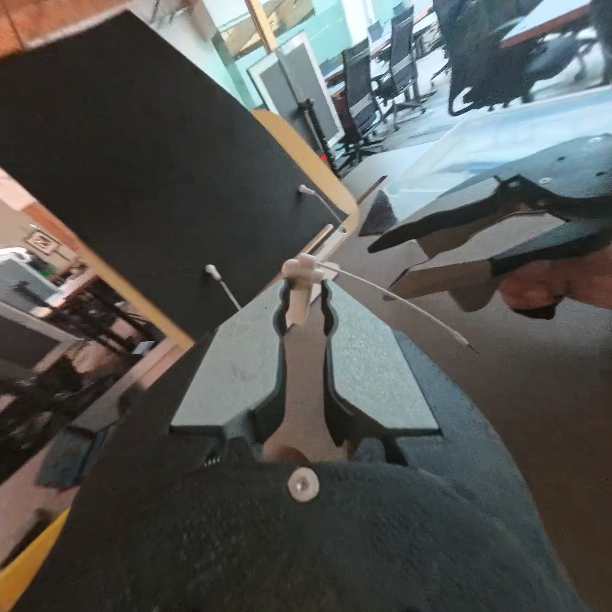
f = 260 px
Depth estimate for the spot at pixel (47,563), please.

About 1.7 inches.

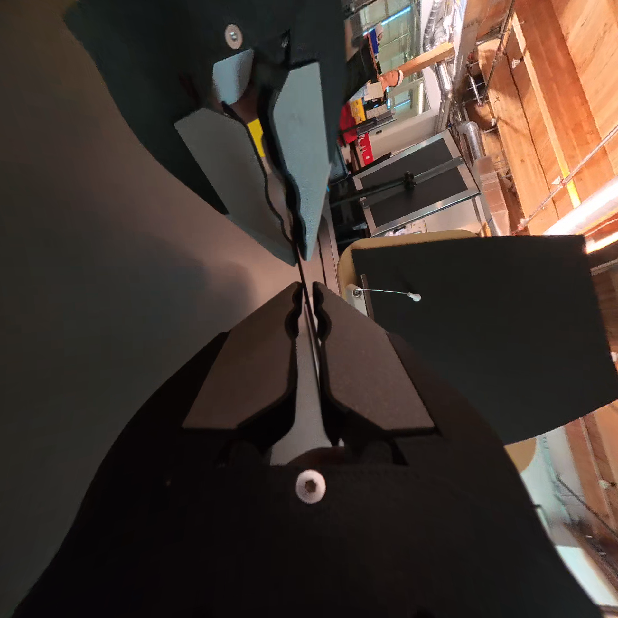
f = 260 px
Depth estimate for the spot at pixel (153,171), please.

About 7.2 inches.

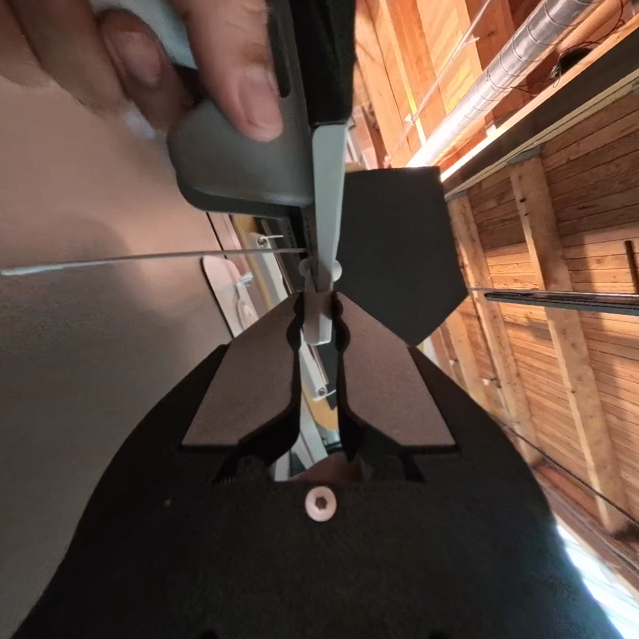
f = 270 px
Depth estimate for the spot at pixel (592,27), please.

About 71.6 inches.

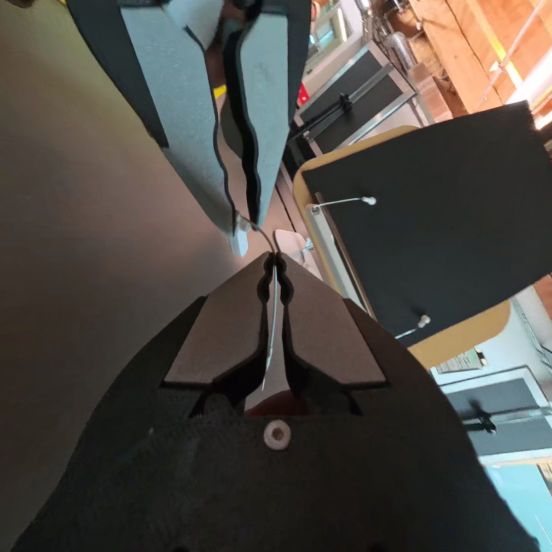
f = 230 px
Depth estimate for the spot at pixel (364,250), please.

About 12.9 inches.

